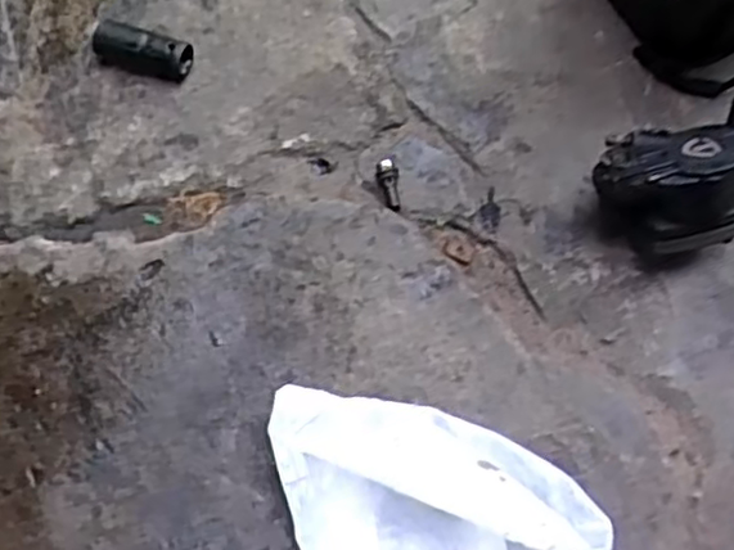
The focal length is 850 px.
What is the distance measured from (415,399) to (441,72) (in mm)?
205

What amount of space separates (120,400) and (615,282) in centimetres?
29.0

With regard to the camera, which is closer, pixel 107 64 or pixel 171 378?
pixel 171 378

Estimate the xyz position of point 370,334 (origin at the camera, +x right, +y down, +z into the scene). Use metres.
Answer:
(0.002, 0.034, 0.485)

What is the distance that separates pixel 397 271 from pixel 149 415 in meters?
0.163

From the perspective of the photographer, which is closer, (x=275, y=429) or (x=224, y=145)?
(x=275, y=429)

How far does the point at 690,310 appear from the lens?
0.493 meters

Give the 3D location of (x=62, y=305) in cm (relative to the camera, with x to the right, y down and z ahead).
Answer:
(-17.6, 1.8, 48.5)

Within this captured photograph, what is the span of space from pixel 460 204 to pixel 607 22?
15.4 cm

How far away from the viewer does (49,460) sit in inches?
18.16

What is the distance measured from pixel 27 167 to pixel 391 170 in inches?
8.85

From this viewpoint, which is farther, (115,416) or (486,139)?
(486,139)

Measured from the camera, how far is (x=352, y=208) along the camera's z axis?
0.504m

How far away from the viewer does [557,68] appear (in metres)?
0.535

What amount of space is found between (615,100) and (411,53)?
12.8 cm

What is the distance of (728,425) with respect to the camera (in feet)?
1.556

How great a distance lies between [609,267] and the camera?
49.9 cm

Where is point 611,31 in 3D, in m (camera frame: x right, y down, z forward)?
(0.153, -0.152, 0.541)

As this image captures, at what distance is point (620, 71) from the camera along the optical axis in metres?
0.533

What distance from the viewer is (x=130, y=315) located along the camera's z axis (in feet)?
1.592

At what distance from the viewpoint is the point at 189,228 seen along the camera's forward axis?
509mm
